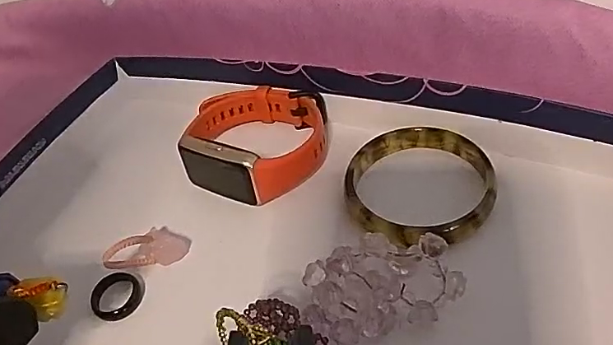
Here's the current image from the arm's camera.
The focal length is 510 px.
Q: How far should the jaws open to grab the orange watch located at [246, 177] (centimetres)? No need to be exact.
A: About 6cm.
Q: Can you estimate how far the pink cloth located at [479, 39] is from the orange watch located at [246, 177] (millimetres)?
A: About 145mm.
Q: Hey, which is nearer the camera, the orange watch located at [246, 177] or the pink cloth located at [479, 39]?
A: The orange watch.
